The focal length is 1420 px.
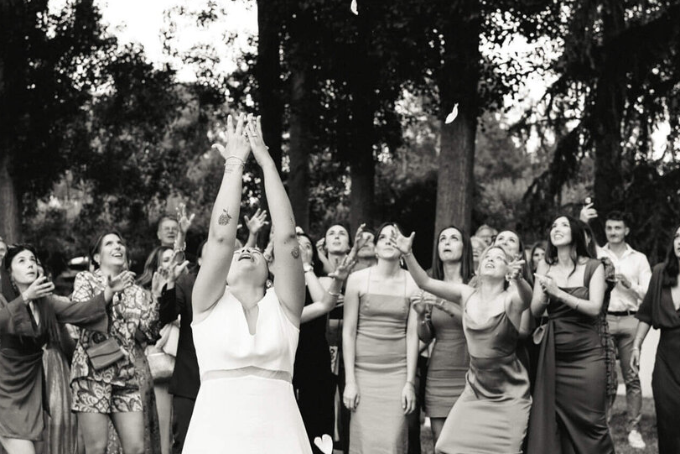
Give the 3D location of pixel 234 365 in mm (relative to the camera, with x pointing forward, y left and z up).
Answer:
(5550, 416, -545)

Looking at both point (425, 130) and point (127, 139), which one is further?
point (425, 130)

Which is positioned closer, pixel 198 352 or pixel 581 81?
pixel 198 352

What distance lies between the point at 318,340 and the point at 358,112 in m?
12.9

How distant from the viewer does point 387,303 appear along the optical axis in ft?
31.8

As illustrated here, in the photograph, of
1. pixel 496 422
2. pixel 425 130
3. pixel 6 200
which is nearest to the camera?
pixel 496 422

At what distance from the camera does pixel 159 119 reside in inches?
1059

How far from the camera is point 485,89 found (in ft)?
70.4

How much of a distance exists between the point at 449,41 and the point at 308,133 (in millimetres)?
3544

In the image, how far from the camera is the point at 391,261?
9.70 metres

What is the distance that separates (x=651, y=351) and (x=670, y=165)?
2771mm

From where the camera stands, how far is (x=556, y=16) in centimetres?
2107

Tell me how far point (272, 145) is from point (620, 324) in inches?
444

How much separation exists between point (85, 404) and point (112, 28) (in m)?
18.1

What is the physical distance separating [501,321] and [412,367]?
0.81 metres

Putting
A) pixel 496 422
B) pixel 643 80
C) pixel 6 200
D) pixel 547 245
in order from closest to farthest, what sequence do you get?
1. pixel 496 422
2. pixel 547 245
3. pixel 643 80
4. pixel 6 200

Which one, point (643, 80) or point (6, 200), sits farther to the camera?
point (6, 200)

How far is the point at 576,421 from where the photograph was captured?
1026 cm

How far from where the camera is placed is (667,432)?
1065cm

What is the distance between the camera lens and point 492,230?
14.4 meters

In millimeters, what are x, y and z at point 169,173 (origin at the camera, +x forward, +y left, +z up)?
(29030, 3494, 1101)

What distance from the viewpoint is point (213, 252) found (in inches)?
220

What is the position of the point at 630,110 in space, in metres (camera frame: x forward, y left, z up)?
(21.42, -4.31, 1.73)
